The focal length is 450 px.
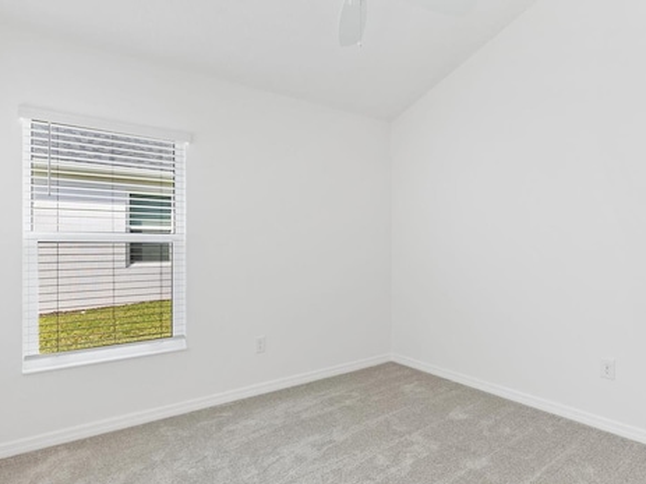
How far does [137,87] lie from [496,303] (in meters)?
2.80

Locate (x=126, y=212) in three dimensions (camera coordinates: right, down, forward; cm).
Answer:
(-122, -18, 297)

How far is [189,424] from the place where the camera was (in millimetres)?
2853

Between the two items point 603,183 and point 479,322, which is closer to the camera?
point 603,183

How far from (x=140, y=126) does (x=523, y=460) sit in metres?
2.92

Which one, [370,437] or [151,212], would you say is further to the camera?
[151,212]

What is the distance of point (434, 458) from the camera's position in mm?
2289

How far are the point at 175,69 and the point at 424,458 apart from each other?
2.79m

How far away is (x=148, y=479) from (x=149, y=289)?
123cm

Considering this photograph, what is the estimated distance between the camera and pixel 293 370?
357 centimetres

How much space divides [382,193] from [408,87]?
947 millimetres

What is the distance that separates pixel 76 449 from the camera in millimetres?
2566

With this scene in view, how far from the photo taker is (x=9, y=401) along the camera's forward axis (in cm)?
255

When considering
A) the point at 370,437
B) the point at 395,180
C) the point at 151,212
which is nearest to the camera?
the point at 370,437

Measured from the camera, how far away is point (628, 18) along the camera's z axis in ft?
8.09

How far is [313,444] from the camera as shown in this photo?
252 centimetres

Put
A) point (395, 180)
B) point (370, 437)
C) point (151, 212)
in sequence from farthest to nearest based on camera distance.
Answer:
1. point (395, 180)
2. point (151, 212)
3. point (370, 437)

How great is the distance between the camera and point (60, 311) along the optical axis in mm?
2798

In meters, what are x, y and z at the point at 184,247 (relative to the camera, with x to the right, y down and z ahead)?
(-0.90, 0.04, 3.10)

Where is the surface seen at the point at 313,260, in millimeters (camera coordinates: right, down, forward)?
(-68, 150, 3683)

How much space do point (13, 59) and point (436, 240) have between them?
2968mm

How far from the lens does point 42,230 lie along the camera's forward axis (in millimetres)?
2701

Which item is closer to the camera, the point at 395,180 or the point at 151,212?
the point at 151,212
